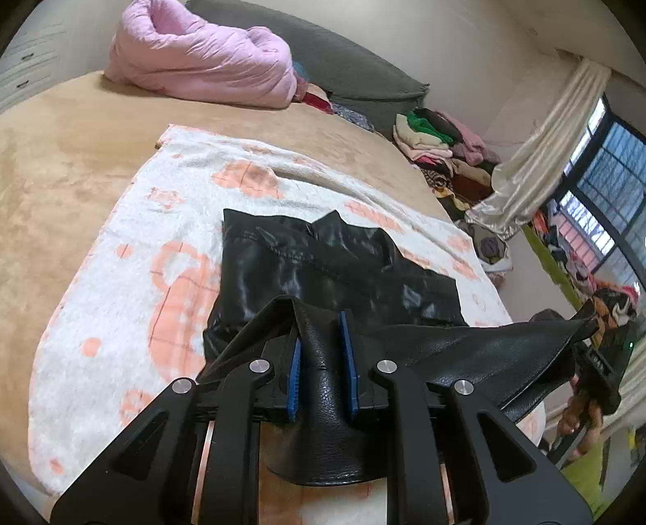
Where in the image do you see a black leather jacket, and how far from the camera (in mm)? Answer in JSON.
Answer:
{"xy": [339, 267], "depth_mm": 337}

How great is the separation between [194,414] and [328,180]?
57.0cm

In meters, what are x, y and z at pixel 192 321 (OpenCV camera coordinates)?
(-0.132, 0.060, 0.227)

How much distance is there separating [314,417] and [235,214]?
29.5 cm

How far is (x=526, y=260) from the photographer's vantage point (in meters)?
1.53

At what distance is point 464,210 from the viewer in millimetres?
1730

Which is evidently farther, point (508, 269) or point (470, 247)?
point (508, 269)

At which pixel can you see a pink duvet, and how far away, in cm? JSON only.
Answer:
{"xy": [198, 57], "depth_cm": 53.7}

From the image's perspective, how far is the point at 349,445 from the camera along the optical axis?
6.5 cm

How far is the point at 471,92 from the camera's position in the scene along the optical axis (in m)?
1.72

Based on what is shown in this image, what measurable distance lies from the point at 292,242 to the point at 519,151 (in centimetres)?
218.9

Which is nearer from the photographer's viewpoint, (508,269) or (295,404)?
(295,404)

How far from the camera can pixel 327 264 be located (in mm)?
328

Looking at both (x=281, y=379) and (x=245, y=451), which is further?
(x=281, y=379)

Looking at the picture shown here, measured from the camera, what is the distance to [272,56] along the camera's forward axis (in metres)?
0.70

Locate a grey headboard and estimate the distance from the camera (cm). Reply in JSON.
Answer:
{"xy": [354, 75], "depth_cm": 155.0}

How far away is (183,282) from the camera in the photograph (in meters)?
0.25

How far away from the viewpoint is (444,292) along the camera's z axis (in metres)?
0.44

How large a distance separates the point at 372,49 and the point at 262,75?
57.43 inches

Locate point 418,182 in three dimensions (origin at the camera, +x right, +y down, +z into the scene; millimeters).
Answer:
(491, -409, 1187)
